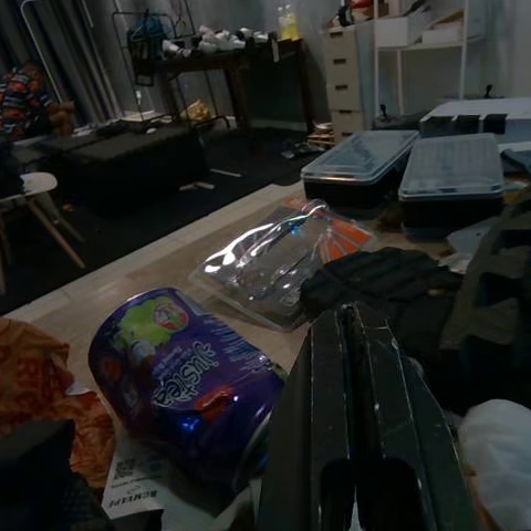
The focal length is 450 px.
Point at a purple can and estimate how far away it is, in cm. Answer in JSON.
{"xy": [180, 377], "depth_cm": 20.5}
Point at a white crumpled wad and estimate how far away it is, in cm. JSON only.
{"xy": [523, 454], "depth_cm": 15.7}
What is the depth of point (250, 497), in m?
0.18
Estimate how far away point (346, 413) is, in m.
0.07
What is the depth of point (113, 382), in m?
0.21
